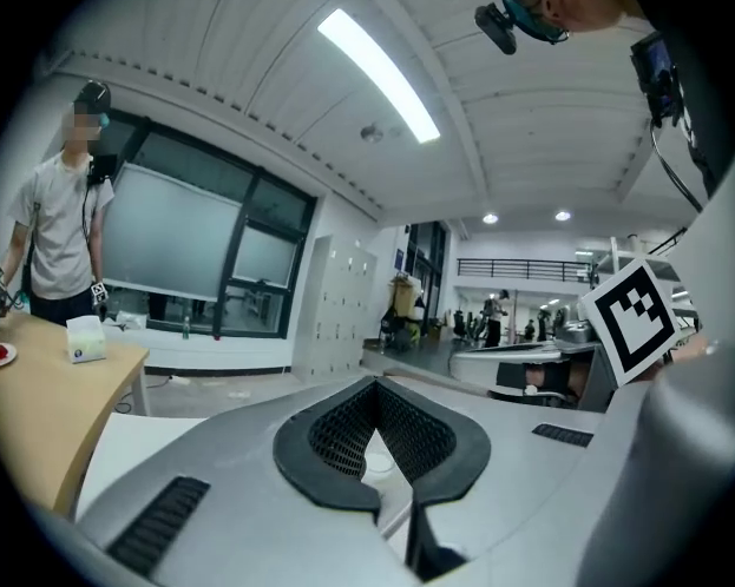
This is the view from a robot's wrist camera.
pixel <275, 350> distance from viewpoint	6.7 ft
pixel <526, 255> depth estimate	15.8 ft
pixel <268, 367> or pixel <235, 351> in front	pixel <235, 351>
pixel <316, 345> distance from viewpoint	6.6 ft
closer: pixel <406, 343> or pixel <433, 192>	pixel <433, 192>
